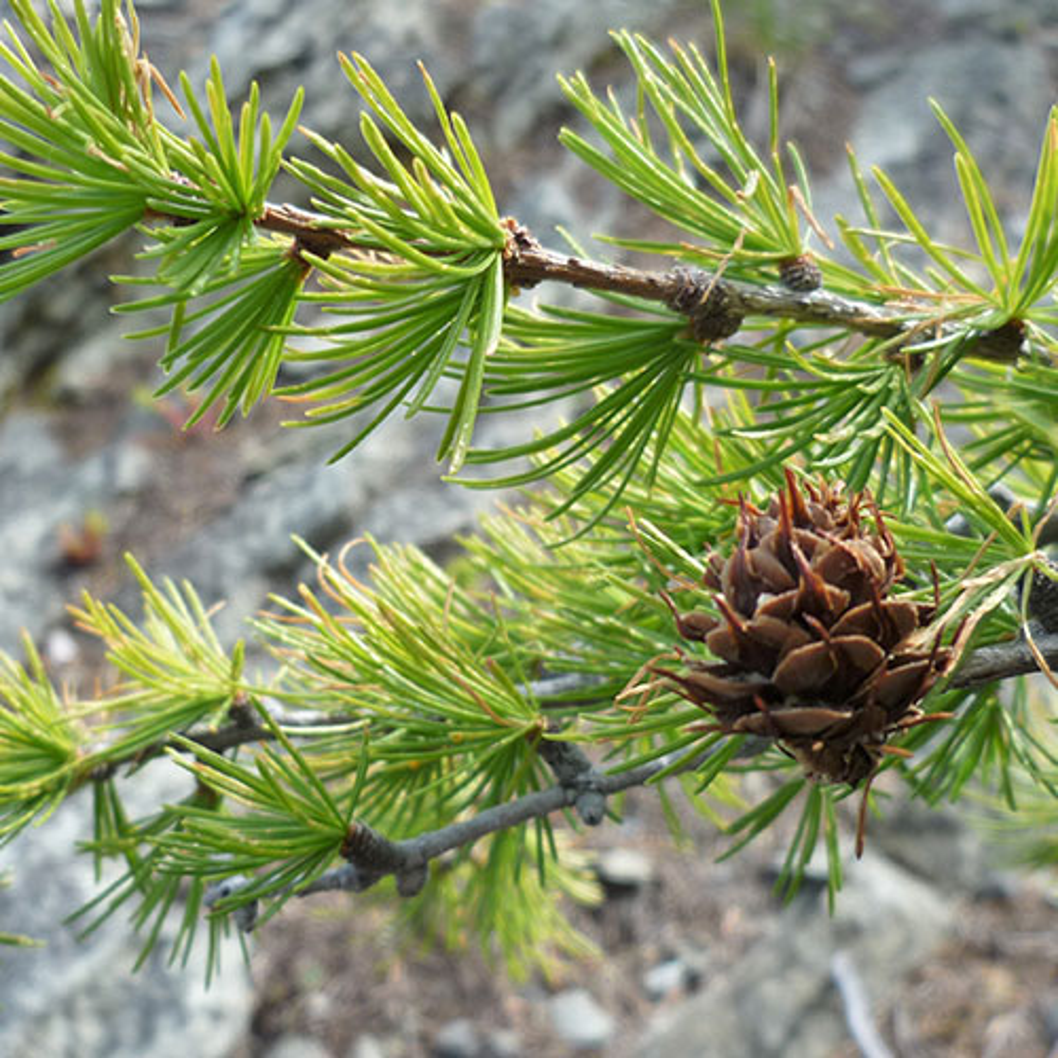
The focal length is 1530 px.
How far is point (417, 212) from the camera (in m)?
0.152
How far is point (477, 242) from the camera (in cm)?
15.5
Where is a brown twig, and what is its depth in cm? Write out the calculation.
Position in the image: (663, 286)
Edge pixels: (257, 223), (1018, 343)
Apparent span = √((1018 − 257)² + (343 − 223)²) = 770 px
Physical span ≈ 8.5 cm
Depth = focal length × physical span / apparent span = 1530 × 8.5 / 770 = 16.9 cm
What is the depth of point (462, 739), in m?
0.190
